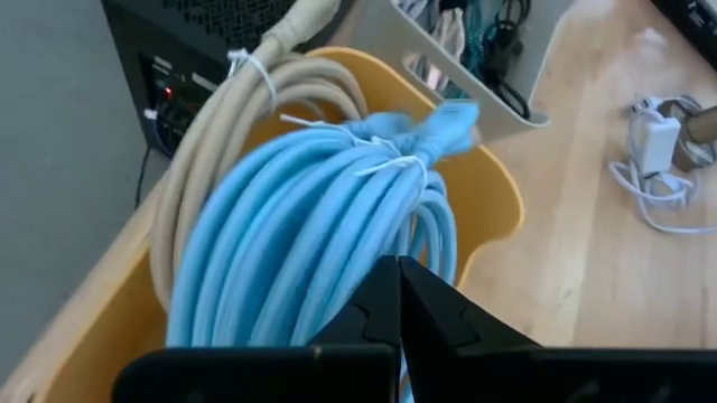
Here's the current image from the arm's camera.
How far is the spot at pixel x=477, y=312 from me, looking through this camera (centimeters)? ~7.0 cm
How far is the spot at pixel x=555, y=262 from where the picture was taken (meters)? ~0.319 m
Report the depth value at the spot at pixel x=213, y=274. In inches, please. ~3.9 in
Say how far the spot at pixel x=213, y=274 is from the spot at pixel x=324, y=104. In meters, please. ~0.089 m
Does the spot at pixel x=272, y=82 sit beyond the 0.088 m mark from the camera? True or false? true
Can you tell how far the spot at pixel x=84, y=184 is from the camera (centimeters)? ~82.8 cm
